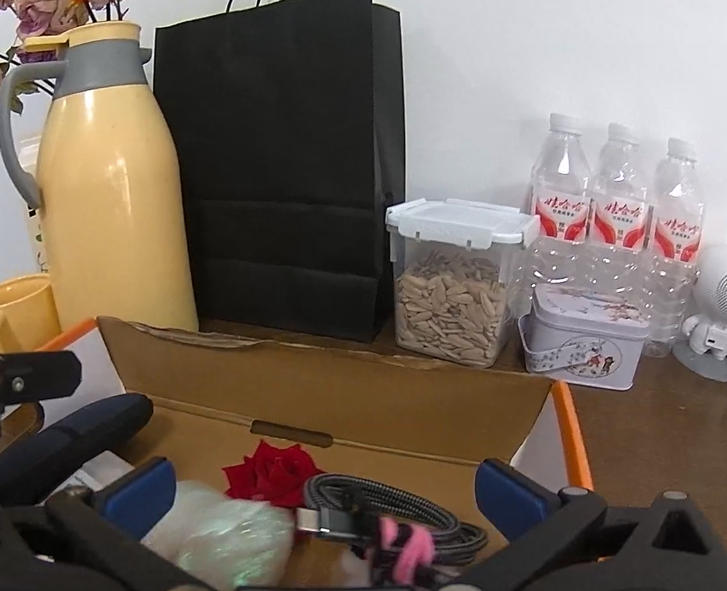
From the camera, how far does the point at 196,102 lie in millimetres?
424

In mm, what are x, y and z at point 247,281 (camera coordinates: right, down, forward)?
(-118, -15, 460)

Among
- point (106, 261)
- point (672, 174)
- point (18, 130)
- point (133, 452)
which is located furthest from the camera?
point (18, 130)

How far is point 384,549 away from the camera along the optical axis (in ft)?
0.46

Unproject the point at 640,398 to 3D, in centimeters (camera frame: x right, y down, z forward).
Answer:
(24.9, 8.3, 35.1)

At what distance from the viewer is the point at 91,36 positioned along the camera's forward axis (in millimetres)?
293

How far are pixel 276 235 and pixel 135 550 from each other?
0.39m

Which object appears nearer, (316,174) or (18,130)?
(316,174)

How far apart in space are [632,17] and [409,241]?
1.156 ft

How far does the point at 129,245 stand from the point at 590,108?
0.46 m

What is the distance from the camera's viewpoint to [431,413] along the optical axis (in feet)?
0.88

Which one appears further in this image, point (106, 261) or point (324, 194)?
point (324, 194)

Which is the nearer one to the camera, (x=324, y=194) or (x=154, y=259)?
(x=154, y=259)

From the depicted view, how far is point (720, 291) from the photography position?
1.197 feet

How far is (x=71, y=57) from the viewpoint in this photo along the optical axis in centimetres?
29.3

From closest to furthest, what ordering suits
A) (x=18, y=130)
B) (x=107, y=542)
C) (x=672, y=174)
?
(x=107, y=542) < (x=672, y=174) < (x=18, y=130)

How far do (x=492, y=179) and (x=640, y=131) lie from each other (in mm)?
175

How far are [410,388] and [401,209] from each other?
18.6 cm

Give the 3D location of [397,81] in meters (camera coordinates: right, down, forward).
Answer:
(0.035, -0.206, 0.407)

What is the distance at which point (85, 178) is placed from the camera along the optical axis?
12.30 inches

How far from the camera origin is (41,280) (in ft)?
1.31

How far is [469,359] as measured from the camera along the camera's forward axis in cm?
39.3

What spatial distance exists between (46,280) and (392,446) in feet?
1.26
